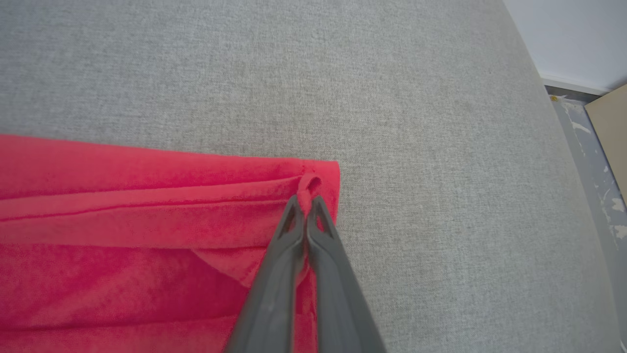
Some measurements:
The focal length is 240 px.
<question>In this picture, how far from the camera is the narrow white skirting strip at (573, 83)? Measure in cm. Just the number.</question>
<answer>64.4</answer>
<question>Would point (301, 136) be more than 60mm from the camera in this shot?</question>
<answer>Yes</answer>
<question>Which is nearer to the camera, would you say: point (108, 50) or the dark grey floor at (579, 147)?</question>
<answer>point (108, 50)</answer>
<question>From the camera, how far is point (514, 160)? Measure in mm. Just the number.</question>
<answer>174</answer>
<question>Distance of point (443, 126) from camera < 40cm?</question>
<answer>Yes</answer>
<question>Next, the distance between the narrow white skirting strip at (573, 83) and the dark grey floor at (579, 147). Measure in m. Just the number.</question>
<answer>0.188</answer>
